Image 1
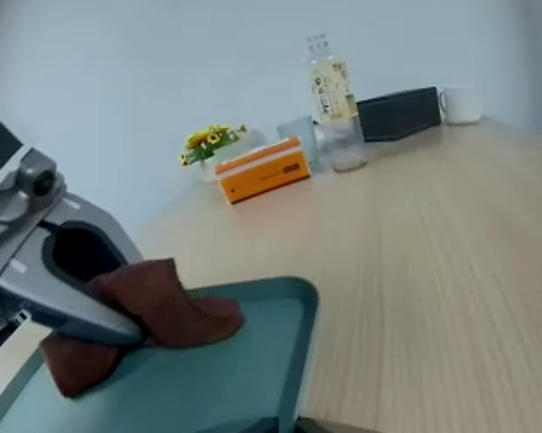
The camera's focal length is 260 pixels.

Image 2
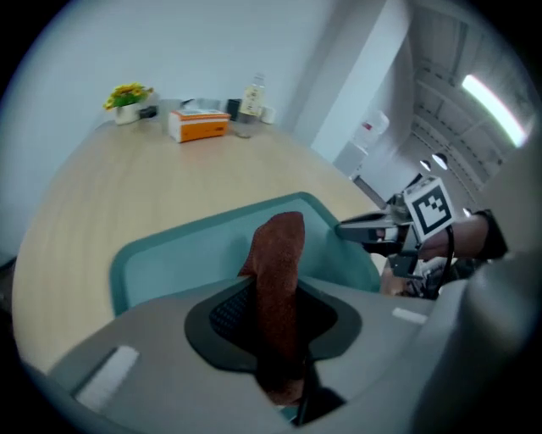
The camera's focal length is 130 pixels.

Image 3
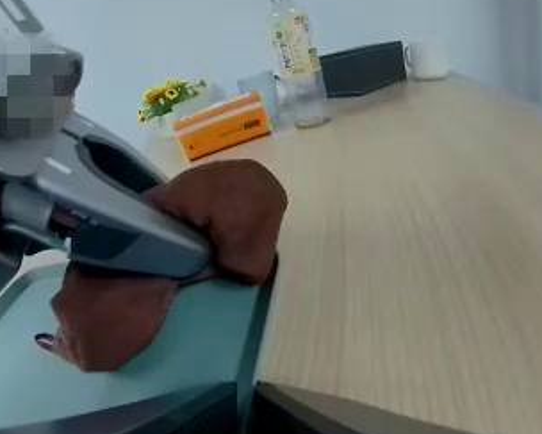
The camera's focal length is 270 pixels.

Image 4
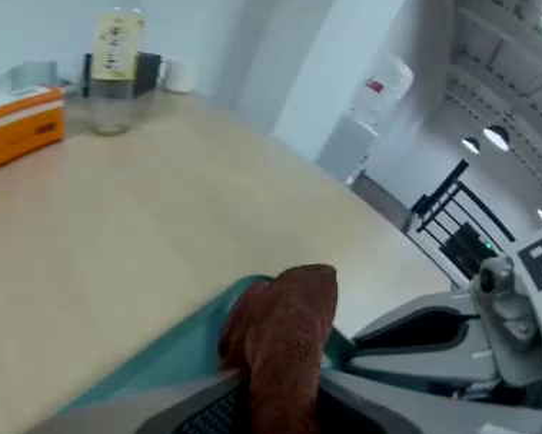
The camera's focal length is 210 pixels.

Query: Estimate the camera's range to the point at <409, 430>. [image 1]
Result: ~3 inches
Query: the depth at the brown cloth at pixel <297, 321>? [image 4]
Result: ~3 inches
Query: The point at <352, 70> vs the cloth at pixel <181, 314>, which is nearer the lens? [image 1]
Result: The cloth at pixel <181, 314>
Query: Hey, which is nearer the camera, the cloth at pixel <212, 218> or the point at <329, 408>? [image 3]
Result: The point at <329, 408>
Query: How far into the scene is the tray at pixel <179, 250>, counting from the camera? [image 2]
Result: ~5 inches
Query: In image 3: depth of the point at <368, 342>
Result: ~4 inches
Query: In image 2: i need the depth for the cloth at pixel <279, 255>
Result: ~4 inches
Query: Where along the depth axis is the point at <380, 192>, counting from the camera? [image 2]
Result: ~125 inches
